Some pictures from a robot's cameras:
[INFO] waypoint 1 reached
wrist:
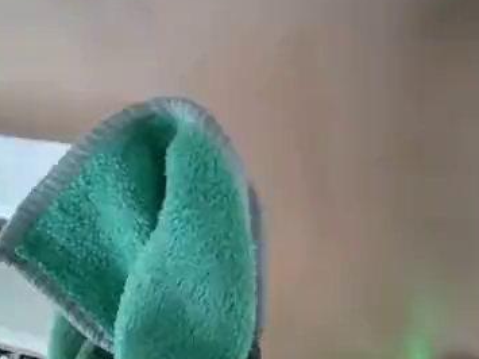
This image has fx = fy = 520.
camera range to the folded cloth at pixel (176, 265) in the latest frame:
133 millimetres.
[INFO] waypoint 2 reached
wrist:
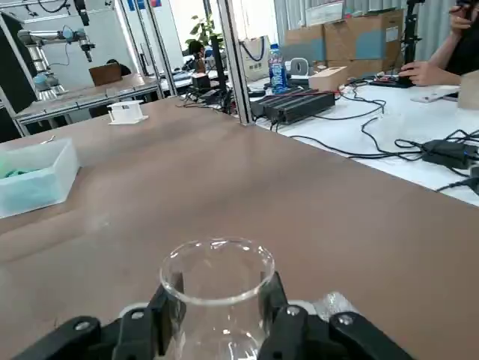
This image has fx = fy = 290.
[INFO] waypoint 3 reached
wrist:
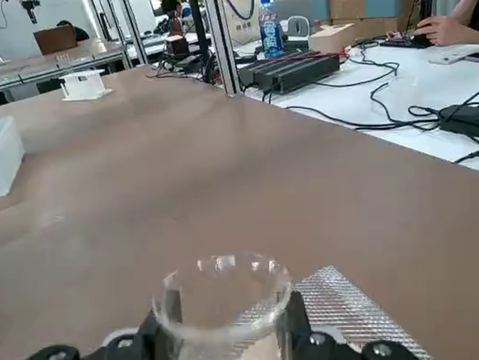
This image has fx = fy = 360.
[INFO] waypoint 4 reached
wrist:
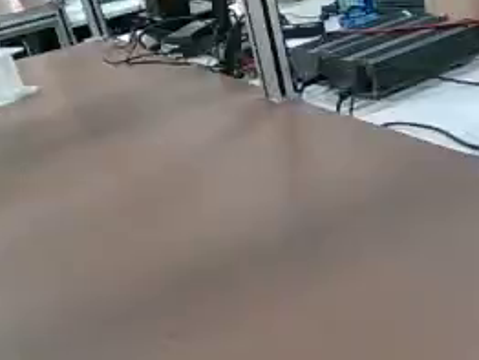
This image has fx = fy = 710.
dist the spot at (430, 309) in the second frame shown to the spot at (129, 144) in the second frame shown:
1102 millimetres.
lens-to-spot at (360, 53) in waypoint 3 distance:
1246 millimetres.
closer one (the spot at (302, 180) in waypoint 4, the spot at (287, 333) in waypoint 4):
The spot at (287, 333) in waypoint 4.
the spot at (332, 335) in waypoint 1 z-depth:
595 millimetres.
